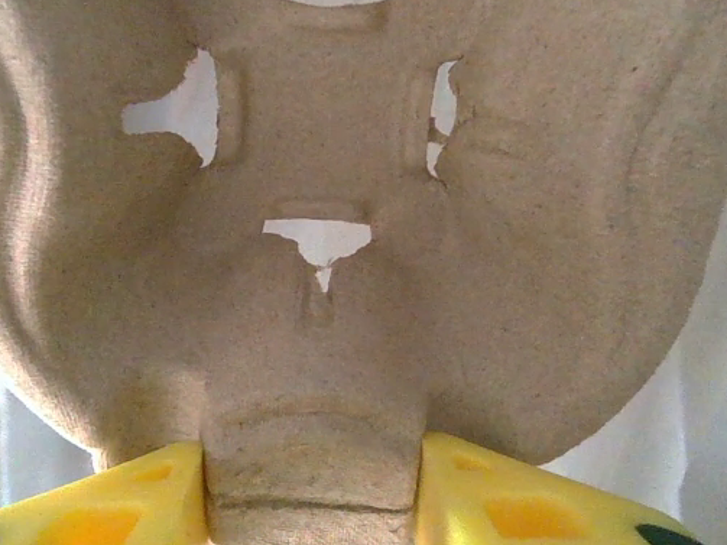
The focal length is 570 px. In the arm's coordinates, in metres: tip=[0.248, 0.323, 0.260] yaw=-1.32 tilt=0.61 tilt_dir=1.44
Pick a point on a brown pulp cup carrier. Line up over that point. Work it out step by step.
Brown pulp cup carrier: at (318, 166)
Spot straight below the gripper: (311, 467)
Offset right in the picture ~ -0.007 m
Offset up in the picture ~ 0.048 m
Picture right, in the arm's axes = (cos(yaw), sin(yaw)) = (cos(-1.32), sin(-1.32)) = (0.248, -0.969)
Picture up, in the arm's axes = (-sin(yaw), cos(yaw)) = (0.969, 0.248)
Move = offset right * picture right + offset up * picture up = -0.007 * (0.248, -0.969) + 0.048 * (0.969, 0.248) = (0.045, 0.019) m
Goal = tip + move = (0.248, 0.323) + (0.045, 0.019) = (0.293, 0.342) m
Length of the move = sqrt(0.045**2 + 0.019**2) = 0.049 m
Already lined up (within 0.02 m)? 0.049 >= 0.02, so no
